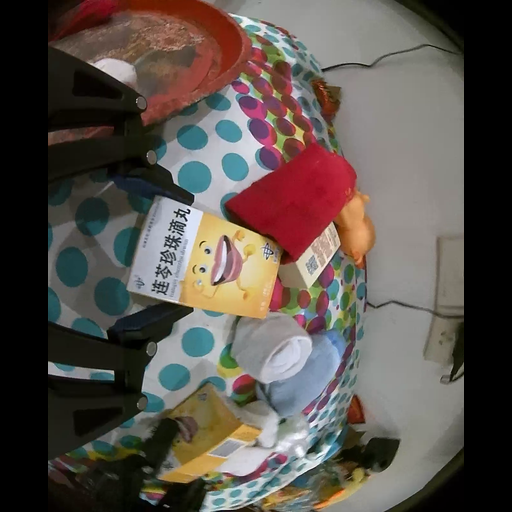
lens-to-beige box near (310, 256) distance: 0.141 m.
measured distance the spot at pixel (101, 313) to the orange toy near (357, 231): 0.223 m.
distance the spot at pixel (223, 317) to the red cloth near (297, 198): 0.097 m.
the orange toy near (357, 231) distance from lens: 0.169 m.
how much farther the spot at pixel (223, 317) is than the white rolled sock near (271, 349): 0.030 m.
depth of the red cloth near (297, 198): 0.117 m.
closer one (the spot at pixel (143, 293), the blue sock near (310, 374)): The spot at pixel (143, 293).
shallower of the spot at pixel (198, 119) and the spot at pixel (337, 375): The spot at pixel (198, 119).
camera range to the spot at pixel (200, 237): 0.101 m.
